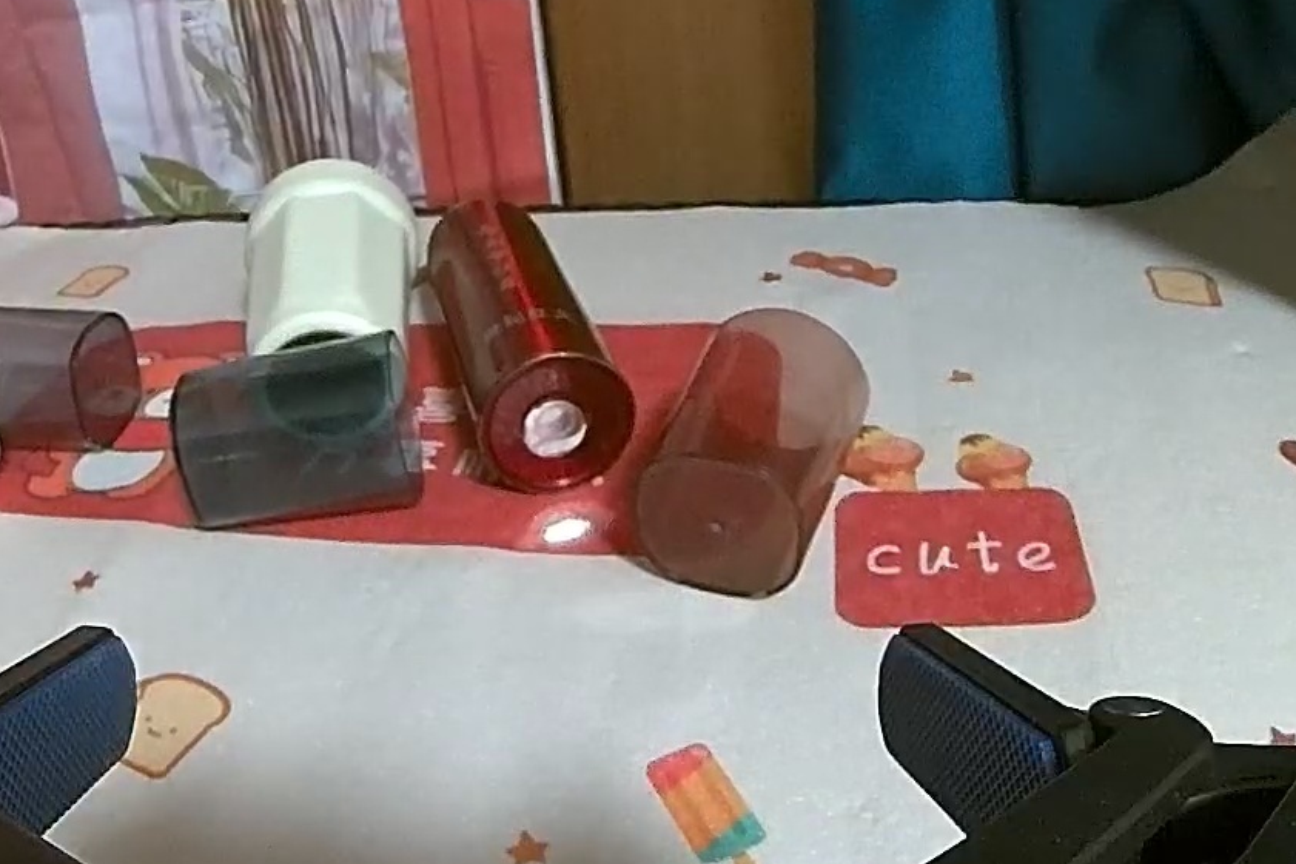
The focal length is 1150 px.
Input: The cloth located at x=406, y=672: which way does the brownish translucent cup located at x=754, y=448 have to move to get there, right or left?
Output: left
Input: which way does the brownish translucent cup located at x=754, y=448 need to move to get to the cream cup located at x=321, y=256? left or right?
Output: left
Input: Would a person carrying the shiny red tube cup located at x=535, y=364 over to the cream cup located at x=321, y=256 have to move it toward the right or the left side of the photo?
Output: left
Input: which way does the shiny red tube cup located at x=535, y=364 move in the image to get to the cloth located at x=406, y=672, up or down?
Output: down
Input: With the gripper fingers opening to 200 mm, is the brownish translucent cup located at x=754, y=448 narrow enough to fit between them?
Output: yep
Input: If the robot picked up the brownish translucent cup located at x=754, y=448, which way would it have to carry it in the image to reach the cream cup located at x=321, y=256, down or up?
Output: up
